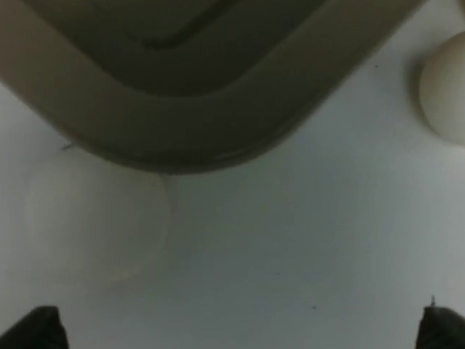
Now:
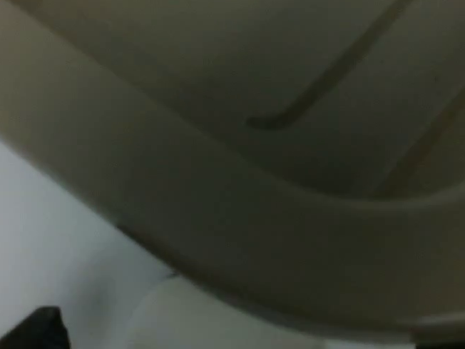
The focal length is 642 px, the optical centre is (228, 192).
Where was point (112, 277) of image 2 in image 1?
[17, 156]
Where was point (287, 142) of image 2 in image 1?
[164, 67]
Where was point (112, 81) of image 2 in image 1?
[15, 12]
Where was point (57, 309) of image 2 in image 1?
on the gripper
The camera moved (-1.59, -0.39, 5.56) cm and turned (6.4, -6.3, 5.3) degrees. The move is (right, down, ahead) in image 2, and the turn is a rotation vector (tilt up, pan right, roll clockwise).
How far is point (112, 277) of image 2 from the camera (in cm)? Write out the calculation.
Same point in image 1: (17, 156)
Lens distortion: small
With the camera's turn undone = (17, 156) rotated by (-6.4, 6.3, -5.3) degrees = (93, 244)
Parallax in y = 244 - 277 = -33 px
Pixels from centre = 244 - 192 = 52 px
Depth = (focal length * move down - pixels from centre * move ahead) / parallax = (642 * (-0.39) - 52 * 5.56) / (-33) = (-250.38 - 289.12) / (-33) = -539.5 / (-33) = 16.3 cm
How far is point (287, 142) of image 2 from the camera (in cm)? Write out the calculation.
Same point in image 1: (164, 67)
Lens distortion: small
With the camera's turn undone = (164, 67) rotated by (-6.4, 6.3, -5.3) degrees = (227, 144)
Parallax in x = 227 - 287 = -60 px
Pixels from centre = 227 - 228 = -1 px
Depth = (focal length * move right - pixels from centre * move ahead) / parallax = (642 * (-1.59) - (-1) * 5.56) / (-60) = (-1020.78 - (-5.56)) / (-60) = -1015.22 / (-60) = 16.9 cm
